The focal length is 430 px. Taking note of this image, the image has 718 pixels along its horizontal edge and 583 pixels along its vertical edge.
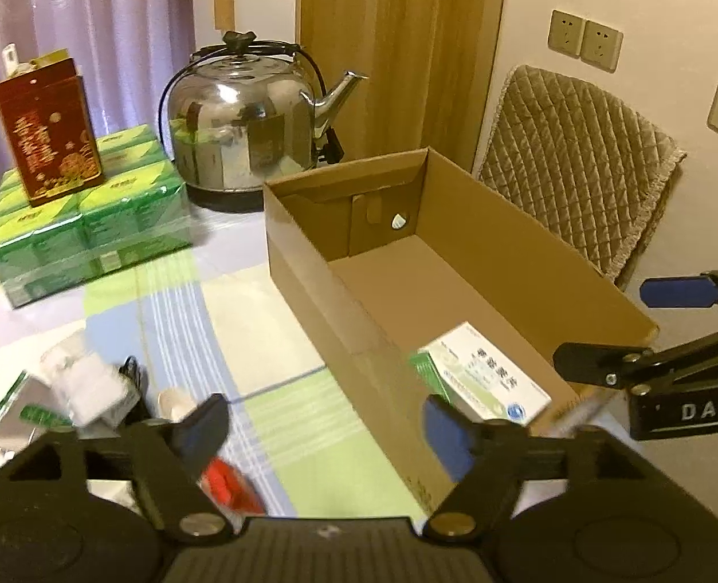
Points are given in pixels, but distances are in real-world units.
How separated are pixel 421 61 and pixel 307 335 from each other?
2.144ft

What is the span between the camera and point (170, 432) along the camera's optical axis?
96 millimetres

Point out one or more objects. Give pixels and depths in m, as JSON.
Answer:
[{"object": "green-and-silver sachet", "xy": [18, 412], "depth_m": 0.274}, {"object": "worktop", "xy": [234, 311], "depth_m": 0.456}, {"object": "red packet", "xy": [230, 483], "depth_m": 0.263}]

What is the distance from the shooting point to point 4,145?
0.994 m

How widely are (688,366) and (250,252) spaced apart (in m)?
0.486

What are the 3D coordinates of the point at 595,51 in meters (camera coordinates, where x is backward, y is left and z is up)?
(-0.661, -0.481, 0.477)

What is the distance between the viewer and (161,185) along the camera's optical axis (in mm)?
461

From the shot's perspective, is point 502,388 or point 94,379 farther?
point 502,388

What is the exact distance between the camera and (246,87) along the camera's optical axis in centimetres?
52.1

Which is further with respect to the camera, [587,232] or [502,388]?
[587,232]

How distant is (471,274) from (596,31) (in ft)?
2.021

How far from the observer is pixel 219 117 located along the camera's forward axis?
52.1cm

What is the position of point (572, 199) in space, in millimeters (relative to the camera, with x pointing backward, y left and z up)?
(-775, -433, 185)

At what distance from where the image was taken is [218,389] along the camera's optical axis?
1.251 feet

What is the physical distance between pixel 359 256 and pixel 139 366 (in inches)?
11.51

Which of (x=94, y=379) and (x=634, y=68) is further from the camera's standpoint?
(x=634, y=68)

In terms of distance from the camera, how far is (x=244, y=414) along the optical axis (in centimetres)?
36.4

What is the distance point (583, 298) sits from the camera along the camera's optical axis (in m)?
0.365
